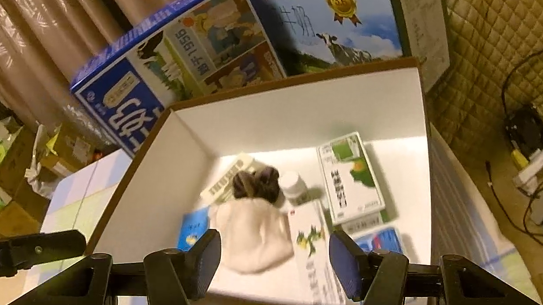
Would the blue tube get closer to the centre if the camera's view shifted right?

No.

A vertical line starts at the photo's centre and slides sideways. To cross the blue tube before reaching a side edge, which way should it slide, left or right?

Left.

